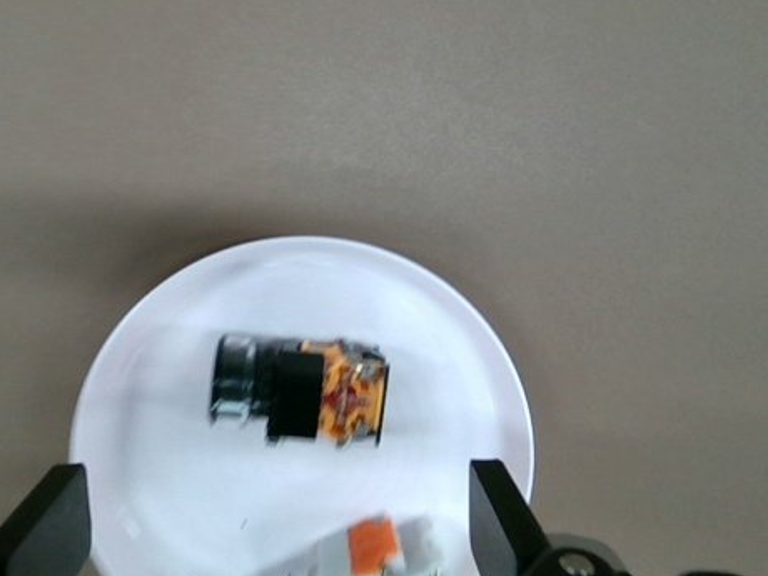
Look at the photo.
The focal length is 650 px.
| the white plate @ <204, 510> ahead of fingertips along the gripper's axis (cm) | 10.2 |
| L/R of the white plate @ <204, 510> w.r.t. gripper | left |
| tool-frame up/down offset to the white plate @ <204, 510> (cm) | down 6.7 |
